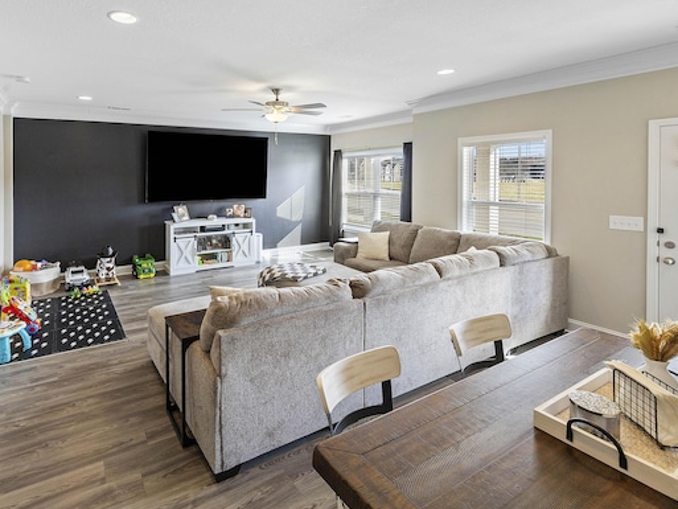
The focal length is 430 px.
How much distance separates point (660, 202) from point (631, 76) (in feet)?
3.84

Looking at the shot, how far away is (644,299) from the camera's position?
13.3 ft

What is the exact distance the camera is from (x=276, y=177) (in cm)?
842

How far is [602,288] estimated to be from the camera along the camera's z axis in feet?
14.3

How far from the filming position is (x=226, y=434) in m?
2.13

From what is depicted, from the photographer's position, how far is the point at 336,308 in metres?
2.54

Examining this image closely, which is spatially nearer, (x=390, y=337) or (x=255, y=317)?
(x=255, y=317)

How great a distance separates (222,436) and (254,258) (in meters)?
5.80

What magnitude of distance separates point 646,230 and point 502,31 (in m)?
2.21

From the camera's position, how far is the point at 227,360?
210 cm

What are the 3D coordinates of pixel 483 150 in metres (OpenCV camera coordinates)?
(1.75, -1.27, 5.35)

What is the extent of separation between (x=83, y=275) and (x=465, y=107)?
5.56 m

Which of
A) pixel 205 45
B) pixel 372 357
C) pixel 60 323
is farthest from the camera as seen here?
pixel 60 323

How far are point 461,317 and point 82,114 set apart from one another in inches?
243

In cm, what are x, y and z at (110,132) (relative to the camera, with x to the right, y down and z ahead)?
(-362, -192, 661)

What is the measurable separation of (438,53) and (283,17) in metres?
1.51

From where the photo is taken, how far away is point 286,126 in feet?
26.9

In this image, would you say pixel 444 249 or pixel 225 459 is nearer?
pixel 225 459

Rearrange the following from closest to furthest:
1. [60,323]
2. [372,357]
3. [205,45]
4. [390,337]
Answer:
1. [372,357]
2. [390,337]
3. [205,45]
4. [60,323]

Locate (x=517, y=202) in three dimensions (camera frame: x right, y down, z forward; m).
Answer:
(2.06, -0.60, 5.10)

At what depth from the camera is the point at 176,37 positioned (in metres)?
3.22

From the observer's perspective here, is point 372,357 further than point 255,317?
No

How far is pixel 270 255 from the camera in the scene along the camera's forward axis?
8406 mm
